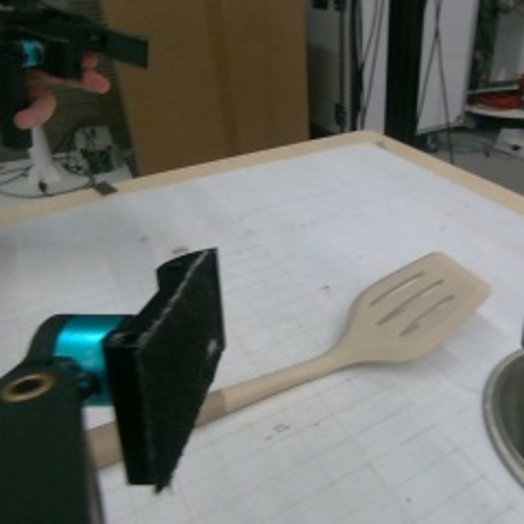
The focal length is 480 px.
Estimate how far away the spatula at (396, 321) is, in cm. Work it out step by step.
True size ~ 17.4 cm
Opposite edges: (253, 403), (475, 276)
Apparent size = sqrt((475 - 253)**2 + (403 - 276)**2) = 256 px
Distance = focal length * true size / apparent size = 480 * 17.4 / 256 = 32.6 cm
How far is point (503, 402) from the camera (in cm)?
28.5
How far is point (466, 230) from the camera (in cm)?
48.0
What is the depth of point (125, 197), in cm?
58.3
